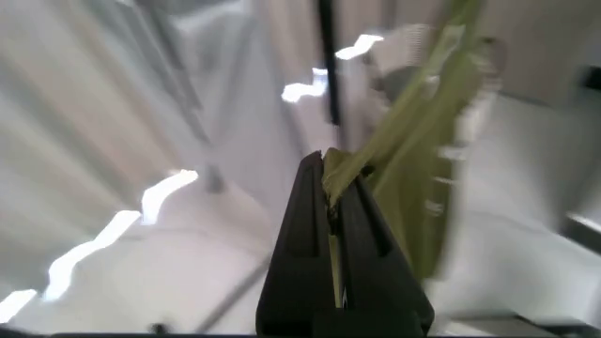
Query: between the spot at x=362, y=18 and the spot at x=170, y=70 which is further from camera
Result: the spot at x=362, y=18
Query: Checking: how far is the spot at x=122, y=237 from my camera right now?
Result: 1.22 meters
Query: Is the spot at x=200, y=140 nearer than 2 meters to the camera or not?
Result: yes
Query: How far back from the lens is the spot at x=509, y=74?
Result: 1.33 meters
